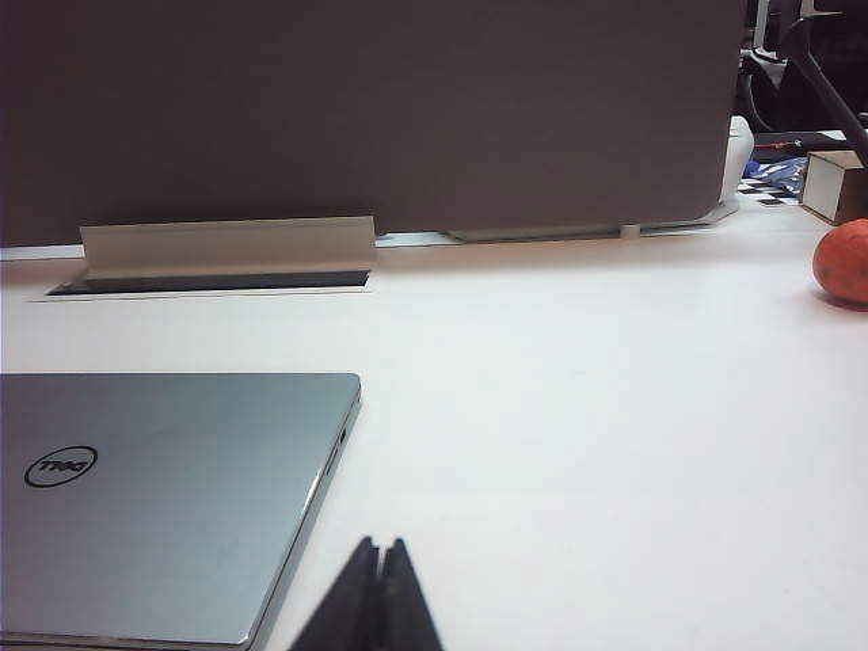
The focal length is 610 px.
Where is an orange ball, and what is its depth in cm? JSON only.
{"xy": [842, 251], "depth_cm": 56.0}
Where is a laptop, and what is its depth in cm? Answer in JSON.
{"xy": [164, 494], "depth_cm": 34.9}
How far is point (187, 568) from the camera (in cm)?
30.0
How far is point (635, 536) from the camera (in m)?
0.329
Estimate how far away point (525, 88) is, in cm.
70.1
